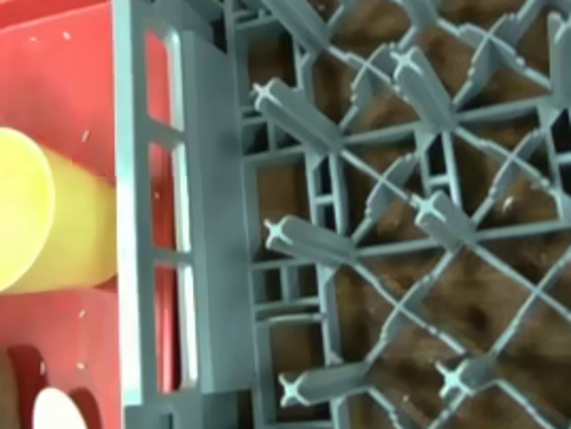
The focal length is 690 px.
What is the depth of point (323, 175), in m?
0.33
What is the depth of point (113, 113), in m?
0.39
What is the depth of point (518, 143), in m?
0.29
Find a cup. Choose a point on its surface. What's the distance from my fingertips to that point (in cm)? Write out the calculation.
Where the fingertips would meet: pixel (267, 402), depth ≈ 9.5 cm
Cup: pixel (18, 207), depth ≈ 34.6 cm
Ahead = object depth - fingertip depth = 34.6 - 9.5 = 25.1 cm
Right of the fingertips ≈ -12.6 cm
Down from the fingertips ≈ -0.6 cm
Straight-line distance = √(ahead² + right² + down²) = √(25.1² + (-12.6)² + (-0.6)²) = 28.1 cm
